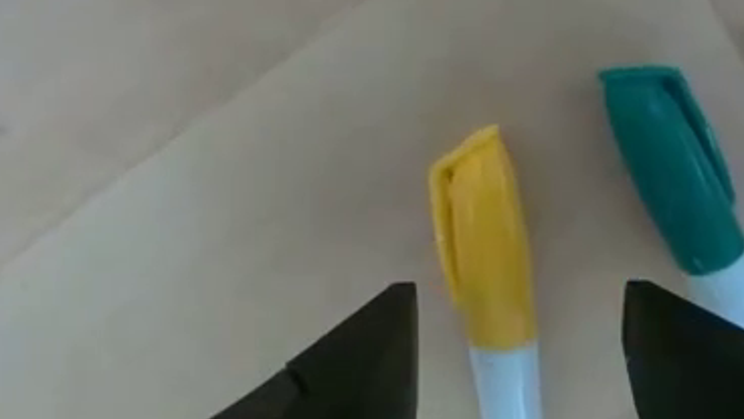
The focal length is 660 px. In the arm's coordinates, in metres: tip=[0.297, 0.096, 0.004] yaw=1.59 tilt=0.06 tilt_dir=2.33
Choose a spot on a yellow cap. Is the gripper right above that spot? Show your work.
Yellow cap: at (490, 324)
Where the gripper would land: (509, 285)
Offset right in the picture ≈ -0.003 m
Offset up in the picture ≈ -0.007 m
Picture right, in the arm's axes = (cos(yaw), sin(yaw)) = (cos(1.59), sin(1.59)) = (-0.019, 1.000)
Picture up, in the arm's axes = (-sin(yaw), cos(yaw)) = (-1.000, -0.019)
Move = offset right · picture right + offset up · picture up = -0.003 · (-0.019, 1.000) + (-0.007) · (-1.000, -0.019) = (0.007, -0.003) m
Goal = tip + move = (0.297, 0.096) + (0.007, -0.003) = (0.304, 0.093) m
Length of the move = √(0.007² + (-0.003)²) = 0.008 m
Lined up (within 0.02 m)? 0.008 < 0.02, so yes
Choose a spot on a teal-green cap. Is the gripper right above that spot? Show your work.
Teal-green cap: at (688, 205)
Where the gripper would land: (509, 285)
Offset right in the picture ≈ 0.030 m
Offset up in the picture ≈ 0.015 m
Picture right, in the arm's axes = (cos(yaw), sin(yaw)) = (cos(1.59), sin(1.59)) = (-0.019, 1.000)
Picture up, in the arm's axes = (-sin(yaw), cos(yaw)) = (-1.000, -0.019)
Move = offset right · picture right + offset up · picture up = 0.030 · (-0.019, 1.000) + 0.015 · (-1.000, -0.019) = (-0.016, 0.030) m
Goal = tip + move = (0.297, 0.096) + (-0.016, 0.030) = (0.281, 0.126) m
Length of the move = √((-0.016)² + 0.030²) = 0.034 m
Lined up (within 0.02 m)? 0.034 ≥ 0.02, so no
